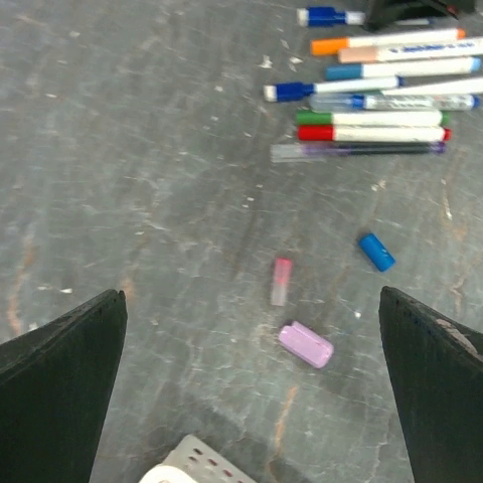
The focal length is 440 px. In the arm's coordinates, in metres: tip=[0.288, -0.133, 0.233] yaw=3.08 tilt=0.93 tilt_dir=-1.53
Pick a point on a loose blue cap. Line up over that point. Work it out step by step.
Loose blue cap: pixel (375, 252)
Going straight down, the gripper lands at: (290, 276)
Gap right in the image ≈ 0.069 m
Gap up in the image ≈ 0.019 m
Image right, in the arm's axes = (cos(yaw), sin(yaw)) = (cos(3.08), sin(3.08)) = (-0.998, 0.062)
Image up, in the arm's axes = (-sin(yaw), cos(yaw)) = (-0.062, -0.998)
Move = gap right × image right + gap up × image up = 0.069 × (-0.998, 0.062) + 0.019 × (-0.062, -0.998) = (-0.070, -0.015) m
Target = tip + move = (0.288, -0.133) + (-0.070, -0.015) = (0.218, -0.148) m
Length of the move = √((-0.070)² + (-0.015)²) = 0.072 m
Lined up before the move (within 0.02 m)? 0.072 ≥ 0.02, so no
